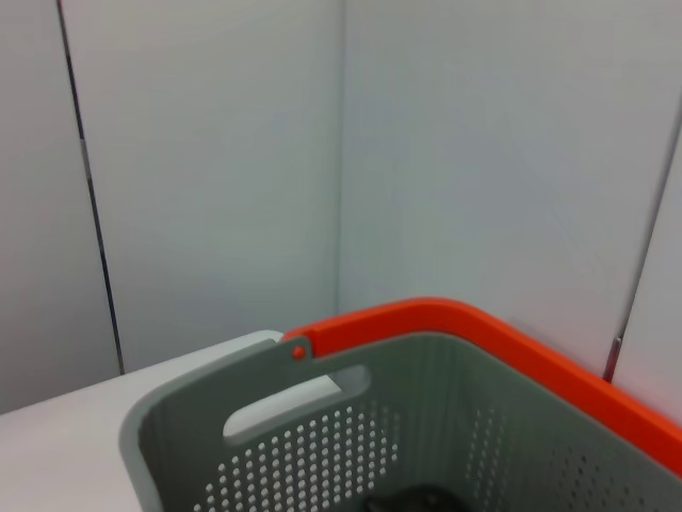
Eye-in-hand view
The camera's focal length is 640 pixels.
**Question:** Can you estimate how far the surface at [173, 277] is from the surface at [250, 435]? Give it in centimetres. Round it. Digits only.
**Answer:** 39

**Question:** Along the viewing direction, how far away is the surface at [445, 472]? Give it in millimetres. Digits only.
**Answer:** 530

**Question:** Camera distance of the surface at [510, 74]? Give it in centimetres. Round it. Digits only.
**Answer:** 54

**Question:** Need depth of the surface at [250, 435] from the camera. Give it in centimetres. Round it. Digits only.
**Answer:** 43

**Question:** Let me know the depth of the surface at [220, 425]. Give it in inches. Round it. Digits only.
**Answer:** 16

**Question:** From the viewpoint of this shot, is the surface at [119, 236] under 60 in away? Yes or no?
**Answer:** yes

